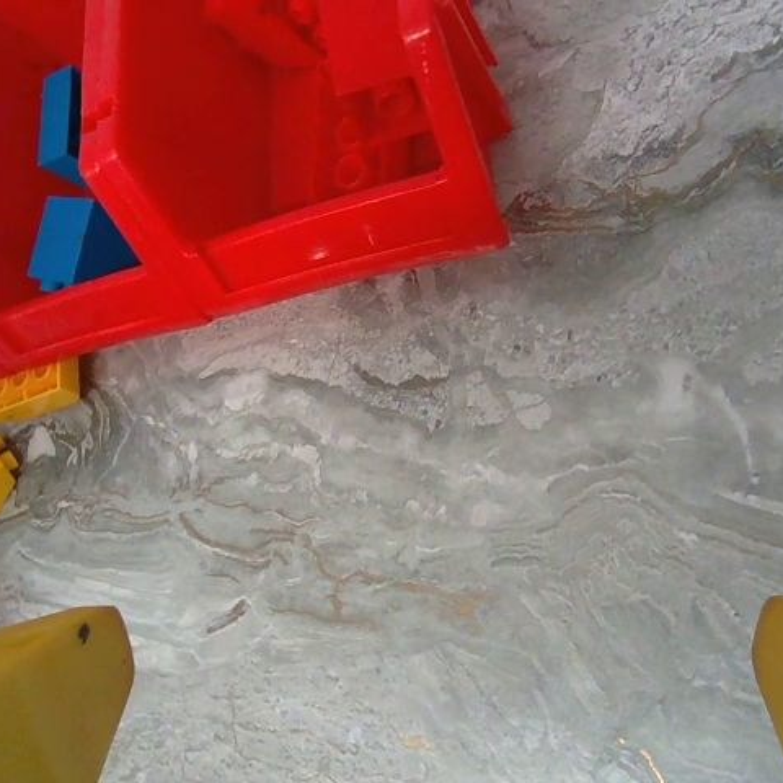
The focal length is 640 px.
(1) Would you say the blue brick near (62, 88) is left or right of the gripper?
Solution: It's left for the blue brick near (62, 88).
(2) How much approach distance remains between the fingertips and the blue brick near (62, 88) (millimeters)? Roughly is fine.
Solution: Approx. 261 millimetres.
